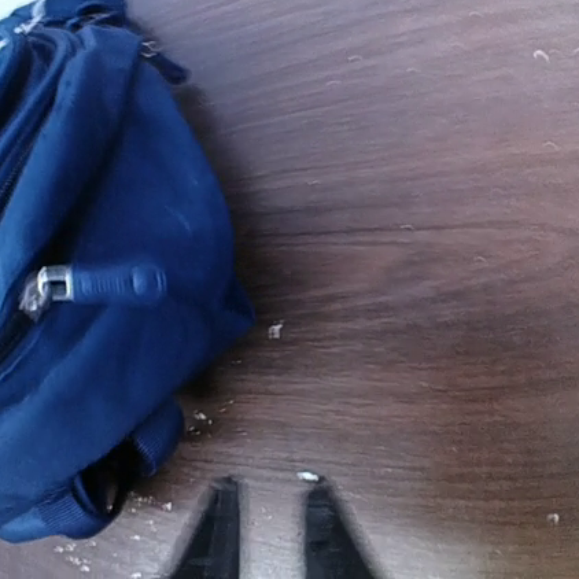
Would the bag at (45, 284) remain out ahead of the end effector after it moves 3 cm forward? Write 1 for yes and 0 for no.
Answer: 1
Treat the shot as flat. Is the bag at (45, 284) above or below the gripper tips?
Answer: above
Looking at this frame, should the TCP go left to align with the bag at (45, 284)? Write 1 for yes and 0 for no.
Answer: 1
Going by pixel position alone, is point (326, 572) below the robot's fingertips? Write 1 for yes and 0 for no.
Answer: 1
